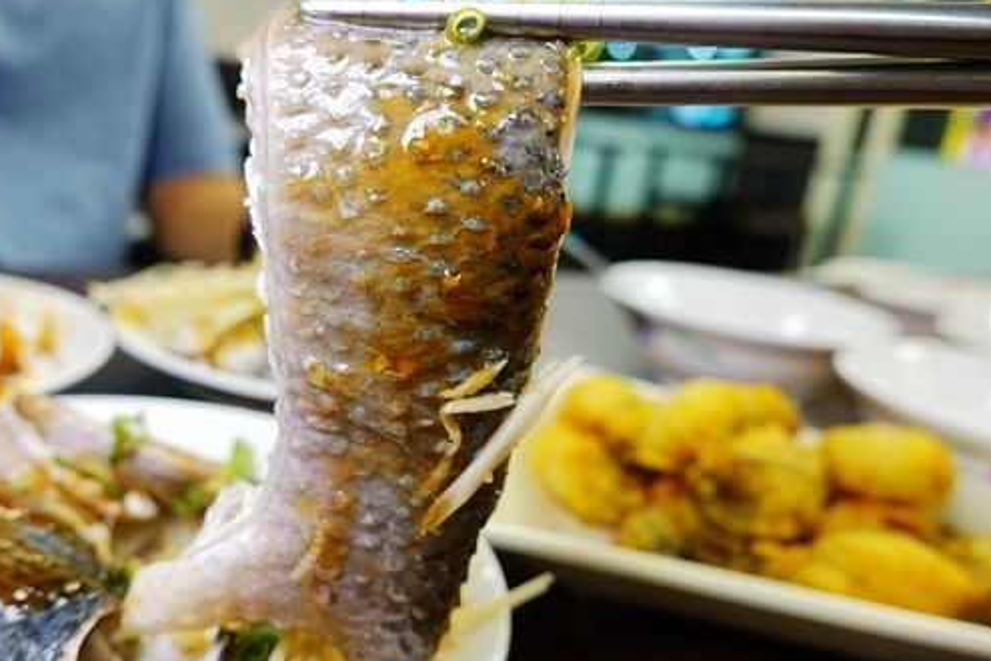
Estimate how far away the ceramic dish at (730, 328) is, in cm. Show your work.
Endpoints: (600, 287), (900, 330)
Real size ≈ 14.6 cm
Size in the image = √((900 − 600)² + (330 − 287)²) = 303 px
Focal length ≈ 870 px
Distance = focal length × real size / size in the image = 870 × 14.6 / 303 = 41.9 cm
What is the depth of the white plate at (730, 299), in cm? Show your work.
Endpoints: (598, 281), (896, 333)
Real size ≈ 14.3 cm
Size in the image = √((896 − 598)² + (333 − 281)²) = 303 px
Distance = focal length × real size / size in the image = 870 × 14.3 / 303 = 41.1 cm
